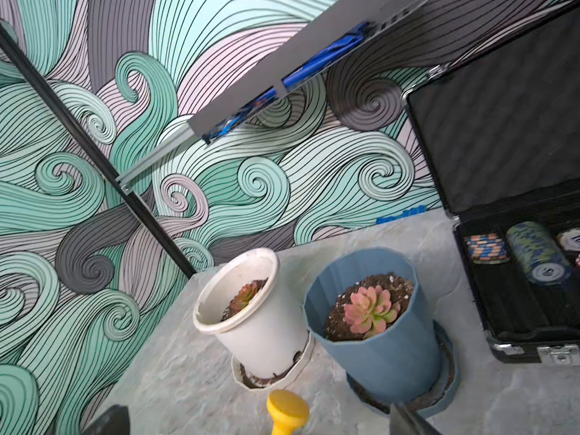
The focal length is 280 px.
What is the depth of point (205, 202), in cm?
82.3
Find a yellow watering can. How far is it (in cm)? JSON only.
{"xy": [287, 407], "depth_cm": 29.0}
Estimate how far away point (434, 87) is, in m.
0.448
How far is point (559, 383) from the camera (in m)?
0.253
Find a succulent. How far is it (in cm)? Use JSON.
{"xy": [373, 311], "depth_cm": 32.0}
